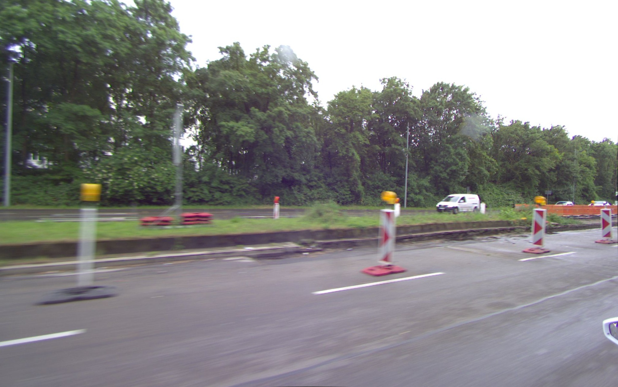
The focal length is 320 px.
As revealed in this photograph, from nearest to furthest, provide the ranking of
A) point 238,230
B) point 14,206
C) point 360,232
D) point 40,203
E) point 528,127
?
1. point 238,230
2. point 360,232
3. point 14,206
4. point 40,203
5. point 528,127

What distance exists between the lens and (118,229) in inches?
327

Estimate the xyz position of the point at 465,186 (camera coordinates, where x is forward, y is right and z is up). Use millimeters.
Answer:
(41576, 20228, 1223)

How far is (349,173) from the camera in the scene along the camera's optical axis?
34.7m

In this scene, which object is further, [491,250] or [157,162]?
[157,162]

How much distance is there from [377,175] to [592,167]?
6582 cm

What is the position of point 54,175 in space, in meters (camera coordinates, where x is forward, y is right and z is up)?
(23.82, -19.30, 1.44)

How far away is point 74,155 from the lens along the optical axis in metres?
26.3

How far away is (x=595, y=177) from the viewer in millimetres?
71468

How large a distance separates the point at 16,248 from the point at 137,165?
19.6 m

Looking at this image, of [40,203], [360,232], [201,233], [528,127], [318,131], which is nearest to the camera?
[201,233]

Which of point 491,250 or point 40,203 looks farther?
point 40,203

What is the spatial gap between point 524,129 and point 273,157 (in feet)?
150

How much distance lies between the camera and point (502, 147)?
6132cm

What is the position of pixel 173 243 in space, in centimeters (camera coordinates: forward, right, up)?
(790, -345, -113)

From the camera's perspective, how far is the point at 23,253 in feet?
21.0

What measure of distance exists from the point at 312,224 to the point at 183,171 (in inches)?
806

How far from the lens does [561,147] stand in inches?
2172

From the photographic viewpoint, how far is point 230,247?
27.2ft

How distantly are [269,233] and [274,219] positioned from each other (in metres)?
2.81

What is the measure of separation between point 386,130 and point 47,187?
32350mm

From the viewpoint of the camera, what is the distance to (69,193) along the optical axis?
930 inches

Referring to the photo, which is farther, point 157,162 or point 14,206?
point 157,162
